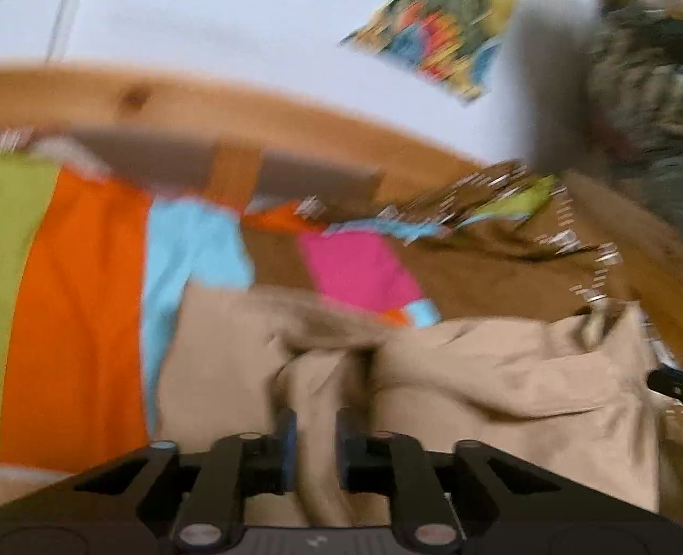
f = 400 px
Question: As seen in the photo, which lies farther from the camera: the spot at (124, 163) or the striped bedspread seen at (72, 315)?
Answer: It would be the spot at (124, 163).

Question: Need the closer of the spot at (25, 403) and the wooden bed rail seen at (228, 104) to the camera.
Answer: Closer: the spot at (25, 403)

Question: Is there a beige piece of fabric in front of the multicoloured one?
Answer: Yes, a crumpled beige fabric is in front of it.

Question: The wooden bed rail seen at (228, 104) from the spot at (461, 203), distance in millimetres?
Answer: Best guess: 286 mm.

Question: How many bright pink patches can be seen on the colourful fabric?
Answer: There is one bright pink patch.

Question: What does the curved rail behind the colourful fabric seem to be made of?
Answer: Light-coloured wood

